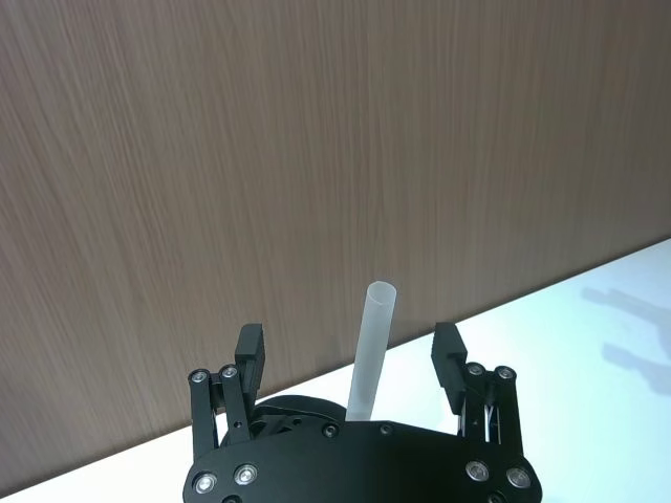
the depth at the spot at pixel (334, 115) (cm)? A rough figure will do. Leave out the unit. 32
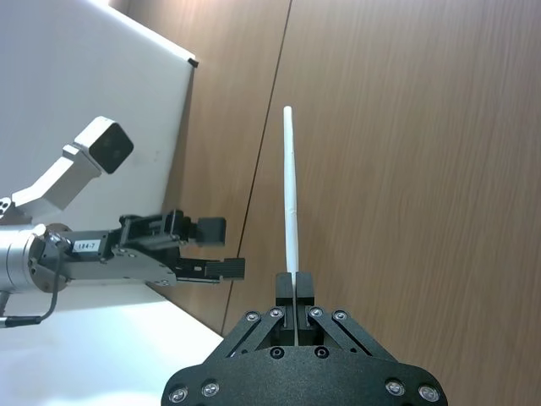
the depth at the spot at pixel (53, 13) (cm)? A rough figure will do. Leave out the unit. 67
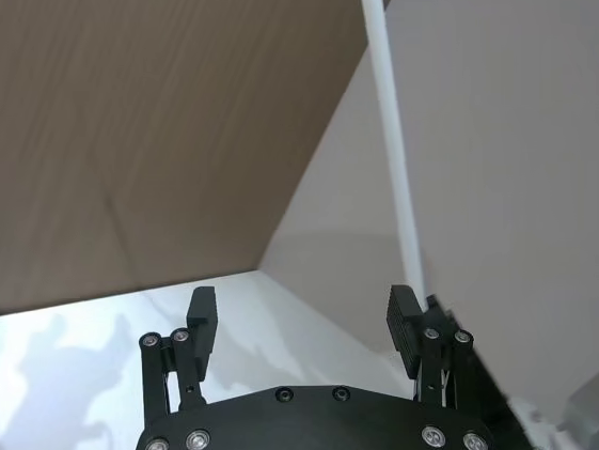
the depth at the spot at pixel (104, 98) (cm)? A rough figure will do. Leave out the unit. 42
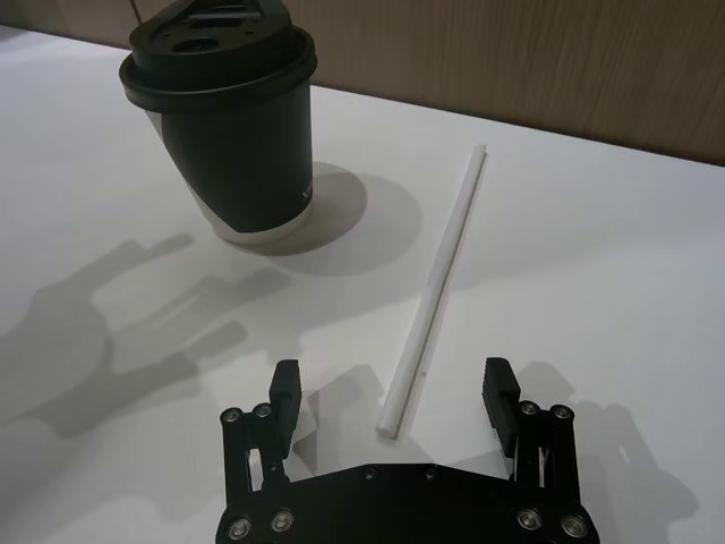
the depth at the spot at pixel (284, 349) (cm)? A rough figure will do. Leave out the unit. 21
